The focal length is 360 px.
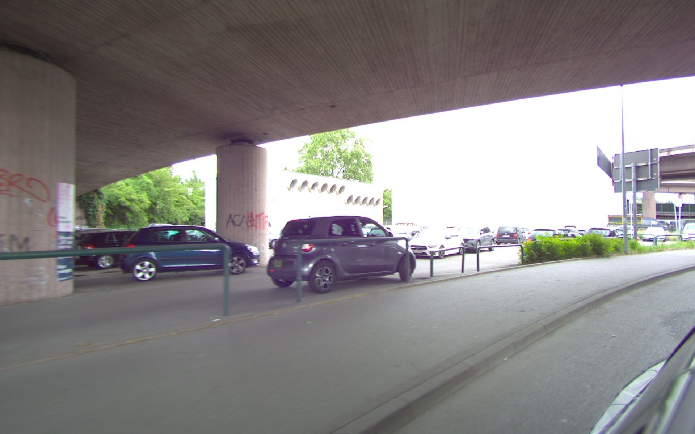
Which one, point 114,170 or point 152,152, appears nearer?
point 152,152

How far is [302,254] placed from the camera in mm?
6924

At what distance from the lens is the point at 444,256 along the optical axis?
17.9 meters

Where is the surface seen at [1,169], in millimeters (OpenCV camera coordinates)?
(-6341, -770, 6681)

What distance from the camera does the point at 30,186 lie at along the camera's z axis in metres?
6.96

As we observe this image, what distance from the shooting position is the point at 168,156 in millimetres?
16344

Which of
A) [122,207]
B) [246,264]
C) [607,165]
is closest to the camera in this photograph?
[246,264]

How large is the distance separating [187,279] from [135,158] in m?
9.90

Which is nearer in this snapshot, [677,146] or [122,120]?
[122,120]

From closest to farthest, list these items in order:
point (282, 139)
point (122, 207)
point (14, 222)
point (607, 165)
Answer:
point (14, 222) → point (282, 139) → point (122, 207) → point (607, 165)

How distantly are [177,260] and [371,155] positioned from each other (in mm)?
51642

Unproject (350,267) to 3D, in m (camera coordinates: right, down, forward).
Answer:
(0.15, 1.06, 7.34)

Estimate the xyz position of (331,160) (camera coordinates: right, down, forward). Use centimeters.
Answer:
(-207, -910, 6423)

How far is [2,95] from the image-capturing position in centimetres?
671

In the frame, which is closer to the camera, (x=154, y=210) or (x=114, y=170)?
(x=114, y=170)

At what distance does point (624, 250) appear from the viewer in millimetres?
15610

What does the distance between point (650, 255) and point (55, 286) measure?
63.7 ft

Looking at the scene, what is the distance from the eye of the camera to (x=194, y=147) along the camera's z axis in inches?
598

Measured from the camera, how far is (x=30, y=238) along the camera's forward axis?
693 centimetres

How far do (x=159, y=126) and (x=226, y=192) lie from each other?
3081 millimetres

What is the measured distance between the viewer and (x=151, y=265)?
33.2 feet

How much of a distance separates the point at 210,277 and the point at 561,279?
8.82 m

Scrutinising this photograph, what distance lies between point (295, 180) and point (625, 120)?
26.3 m
